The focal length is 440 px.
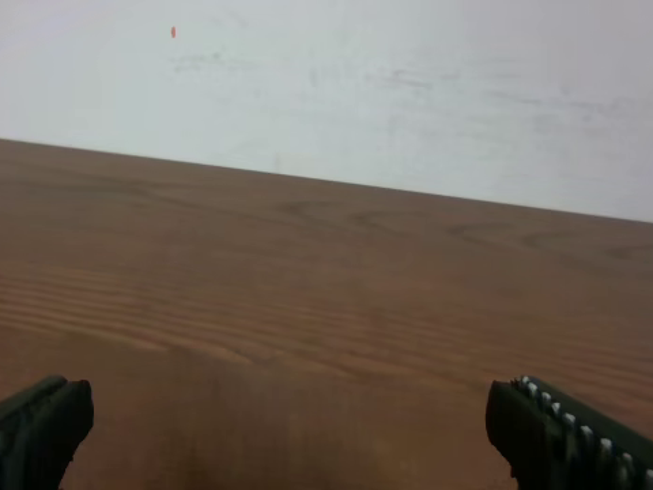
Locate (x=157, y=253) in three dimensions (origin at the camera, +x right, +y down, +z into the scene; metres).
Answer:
(-0.162, 0.008, 0.411)

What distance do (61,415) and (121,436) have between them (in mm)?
197

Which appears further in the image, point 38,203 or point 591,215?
point 591,215

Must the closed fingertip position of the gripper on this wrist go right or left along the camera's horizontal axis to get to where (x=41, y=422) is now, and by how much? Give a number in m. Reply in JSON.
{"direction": "left", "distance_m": 0.045}

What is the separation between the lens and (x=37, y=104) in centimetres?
57.4

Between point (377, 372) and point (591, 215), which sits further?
point (591, 215)

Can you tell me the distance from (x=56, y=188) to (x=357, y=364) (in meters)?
0.405

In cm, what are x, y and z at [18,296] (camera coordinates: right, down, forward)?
(-24.8, 4.1, 33.4)

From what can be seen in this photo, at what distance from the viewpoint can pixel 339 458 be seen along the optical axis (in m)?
0.265

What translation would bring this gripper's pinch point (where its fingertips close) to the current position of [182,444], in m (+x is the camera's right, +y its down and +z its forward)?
(-0.077, 0.084, 0.160)

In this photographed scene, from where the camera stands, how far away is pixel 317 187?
589 mm

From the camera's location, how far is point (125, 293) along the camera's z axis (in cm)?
35.7

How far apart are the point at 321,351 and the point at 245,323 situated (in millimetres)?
65

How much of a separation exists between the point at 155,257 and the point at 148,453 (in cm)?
20.3

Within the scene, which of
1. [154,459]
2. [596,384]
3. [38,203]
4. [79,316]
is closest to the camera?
[154,459]

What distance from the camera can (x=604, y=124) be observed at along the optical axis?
22.88 inches

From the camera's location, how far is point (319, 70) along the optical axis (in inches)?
21.65

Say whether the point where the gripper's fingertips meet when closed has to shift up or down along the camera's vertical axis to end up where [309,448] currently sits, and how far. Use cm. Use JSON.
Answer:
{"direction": "down", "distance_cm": 8.9}

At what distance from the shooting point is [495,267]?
482 mm

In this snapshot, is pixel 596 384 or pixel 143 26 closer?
pixel 596 384

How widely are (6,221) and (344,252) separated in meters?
0.346

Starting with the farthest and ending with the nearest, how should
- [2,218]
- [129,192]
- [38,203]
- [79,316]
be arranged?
[129,192] → [38,203] → [2,218] → [79,316]

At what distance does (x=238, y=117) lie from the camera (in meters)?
0.580

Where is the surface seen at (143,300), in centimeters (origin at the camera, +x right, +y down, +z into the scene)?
(-15.2, 4.6, 35.4)

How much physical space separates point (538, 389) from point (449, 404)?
24.3 centimetres

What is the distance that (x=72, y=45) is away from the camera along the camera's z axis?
538 mm

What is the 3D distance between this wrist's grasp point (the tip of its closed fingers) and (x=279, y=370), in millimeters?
228
